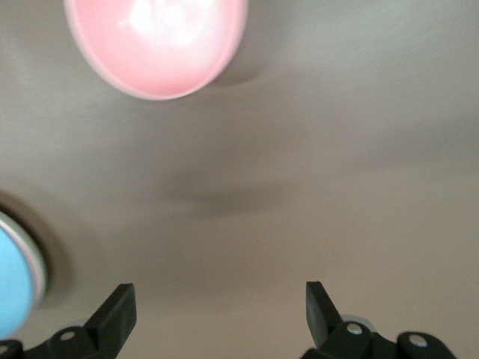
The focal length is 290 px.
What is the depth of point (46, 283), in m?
0.409
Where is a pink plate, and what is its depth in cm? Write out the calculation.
Location: (157, 48)
Edges: (80, 49), (236, 49)
Apparent size = 236 − 80 = 156 px
Real size ≈ 13.3 cm
Depth = focal length × real size / apparent size = 290 × 13.3 / 156 = 24.7 cm
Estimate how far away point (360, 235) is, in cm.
31.9
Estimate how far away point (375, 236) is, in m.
0.317
